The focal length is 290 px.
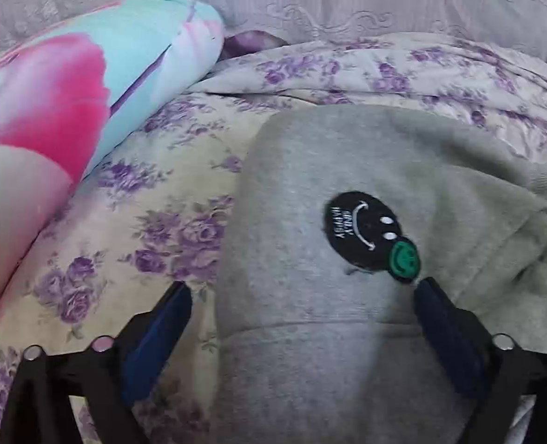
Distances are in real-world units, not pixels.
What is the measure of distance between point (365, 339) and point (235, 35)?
408 millimetres

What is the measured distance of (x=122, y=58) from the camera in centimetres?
17.5

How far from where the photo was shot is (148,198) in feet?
0.61

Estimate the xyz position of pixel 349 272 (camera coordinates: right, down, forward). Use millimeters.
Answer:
(25, 17, 92)

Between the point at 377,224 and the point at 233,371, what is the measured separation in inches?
2.96

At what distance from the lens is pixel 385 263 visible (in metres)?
0.10

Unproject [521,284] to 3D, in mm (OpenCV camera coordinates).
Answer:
(103, 28, 85)

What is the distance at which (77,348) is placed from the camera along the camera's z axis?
0.11 meters

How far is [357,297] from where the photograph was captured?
8.7cm

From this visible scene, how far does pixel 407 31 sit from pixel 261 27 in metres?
0.20

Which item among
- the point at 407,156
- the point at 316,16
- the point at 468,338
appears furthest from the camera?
the point at 316,16

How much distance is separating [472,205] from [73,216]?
236 mm

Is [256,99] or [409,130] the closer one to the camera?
[409,130]

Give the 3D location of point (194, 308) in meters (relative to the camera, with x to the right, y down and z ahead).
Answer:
(-0.040, 0.043, 0.135)

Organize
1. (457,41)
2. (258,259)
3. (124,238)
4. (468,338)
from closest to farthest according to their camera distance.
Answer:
(468,338), (258,259), (124,238), (457,41)

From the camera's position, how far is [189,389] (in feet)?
0.35

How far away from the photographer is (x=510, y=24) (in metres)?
0.21

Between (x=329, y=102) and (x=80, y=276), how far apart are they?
0.26 metres

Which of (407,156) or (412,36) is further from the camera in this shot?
(412,36)

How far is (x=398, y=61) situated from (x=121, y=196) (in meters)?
0.29

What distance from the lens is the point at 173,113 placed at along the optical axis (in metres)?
0.26

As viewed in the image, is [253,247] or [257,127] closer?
[253,247]

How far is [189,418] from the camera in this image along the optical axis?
96 mm
